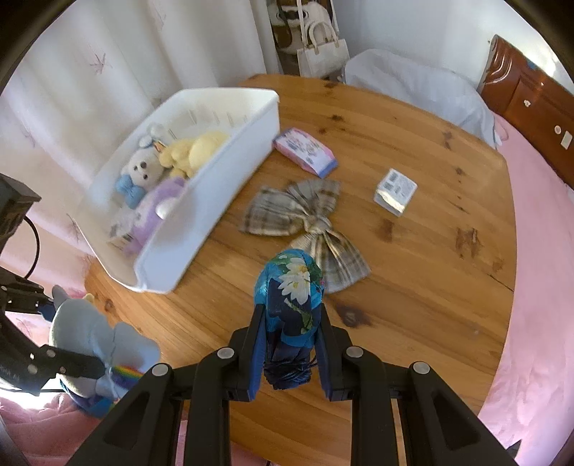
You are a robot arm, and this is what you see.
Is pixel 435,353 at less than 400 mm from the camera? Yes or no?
yes
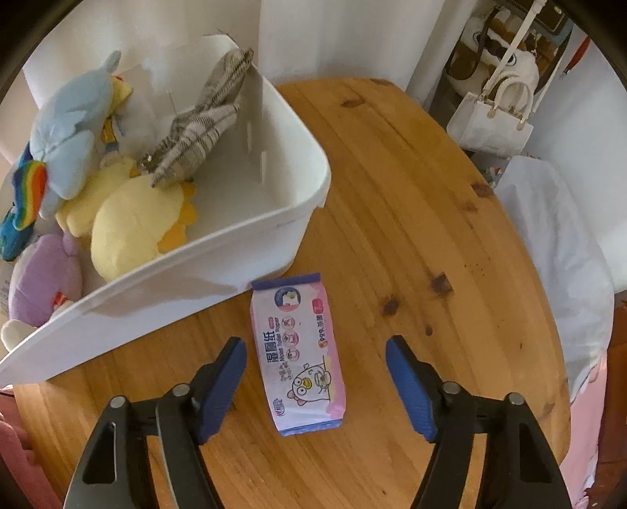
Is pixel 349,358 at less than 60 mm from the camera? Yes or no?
no
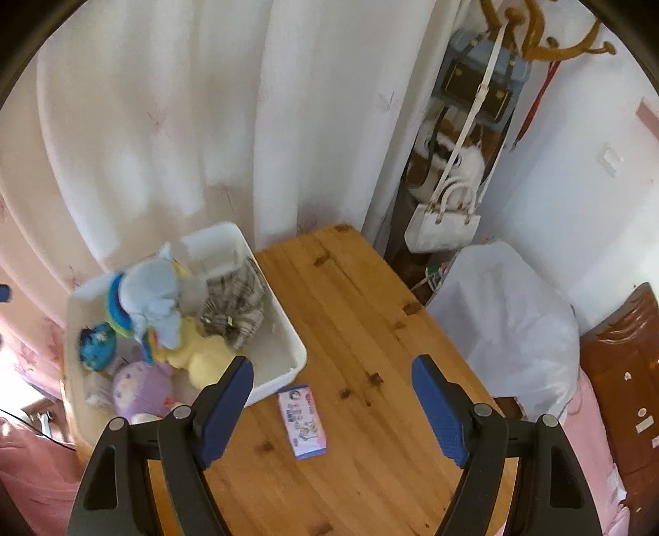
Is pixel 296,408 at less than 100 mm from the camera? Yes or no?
no
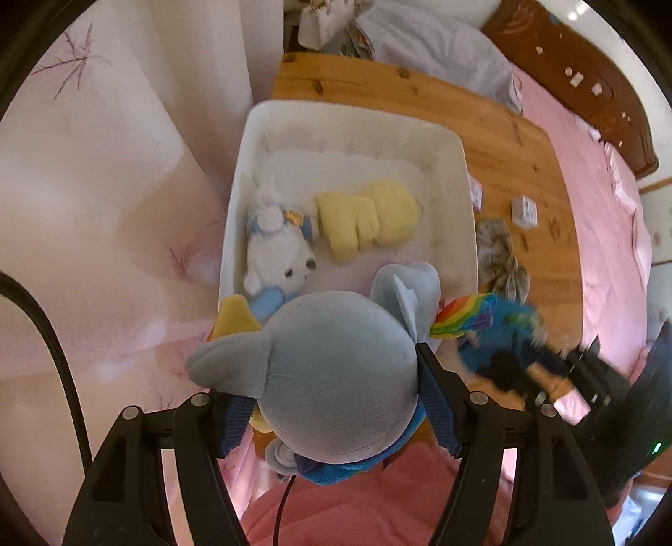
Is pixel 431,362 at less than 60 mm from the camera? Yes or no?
no
